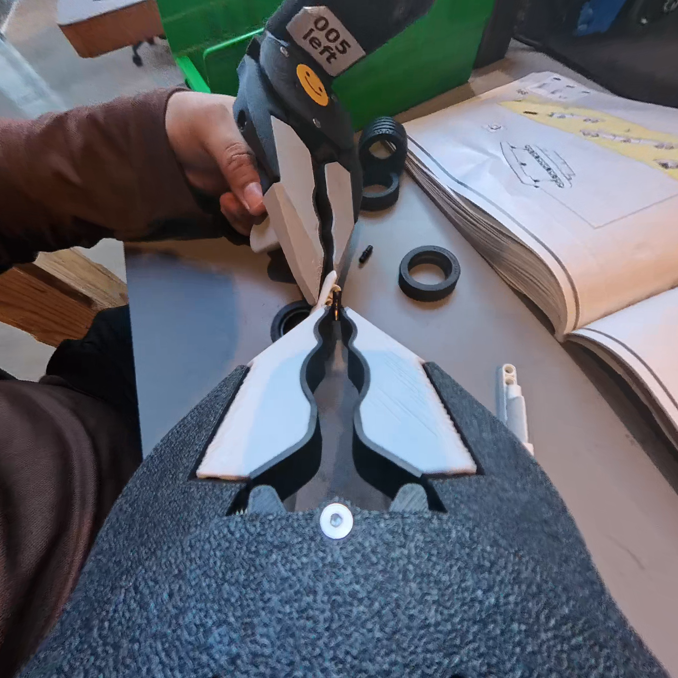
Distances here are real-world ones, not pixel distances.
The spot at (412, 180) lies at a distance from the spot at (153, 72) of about three hundred eleven centimetres.
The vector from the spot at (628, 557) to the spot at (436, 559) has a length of seventeen centimetres.
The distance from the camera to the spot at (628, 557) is fourteen centimetres.
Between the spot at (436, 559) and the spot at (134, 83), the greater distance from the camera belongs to the spot at (134, 83).
